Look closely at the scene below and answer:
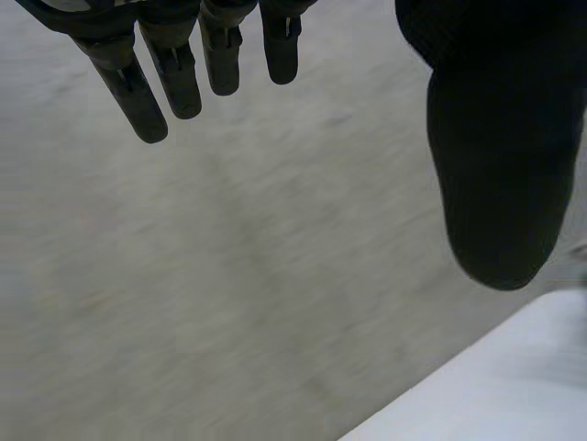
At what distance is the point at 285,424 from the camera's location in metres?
0.634

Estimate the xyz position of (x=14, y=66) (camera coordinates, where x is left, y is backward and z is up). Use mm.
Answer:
(473, -603, 265)

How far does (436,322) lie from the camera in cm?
76.5

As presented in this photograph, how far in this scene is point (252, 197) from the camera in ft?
2.271

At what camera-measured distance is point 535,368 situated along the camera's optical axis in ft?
1.947

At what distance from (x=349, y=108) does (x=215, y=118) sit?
0.979 ft

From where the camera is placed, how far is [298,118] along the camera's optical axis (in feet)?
2.472

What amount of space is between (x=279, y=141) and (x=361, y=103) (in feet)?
0.737

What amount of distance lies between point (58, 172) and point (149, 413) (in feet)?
1.393

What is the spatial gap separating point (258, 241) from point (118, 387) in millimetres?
330

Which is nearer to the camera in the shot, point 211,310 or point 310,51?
point 211,310

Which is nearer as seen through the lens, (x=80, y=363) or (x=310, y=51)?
(x=80, y=363)

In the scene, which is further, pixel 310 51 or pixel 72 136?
pixel 310 51

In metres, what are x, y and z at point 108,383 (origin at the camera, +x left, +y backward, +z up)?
(0.294, -0.565, -0.253)

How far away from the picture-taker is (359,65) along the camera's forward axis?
0.826m

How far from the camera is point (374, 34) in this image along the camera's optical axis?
0.856m

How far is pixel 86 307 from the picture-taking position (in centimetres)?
57.5

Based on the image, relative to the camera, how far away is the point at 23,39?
0.614 meters

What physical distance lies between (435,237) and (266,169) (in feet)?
1.330

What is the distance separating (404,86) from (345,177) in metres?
0.291

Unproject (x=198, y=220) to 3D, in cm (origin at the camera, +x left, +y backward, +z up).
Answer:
(17.4, -65.4, 0.6)
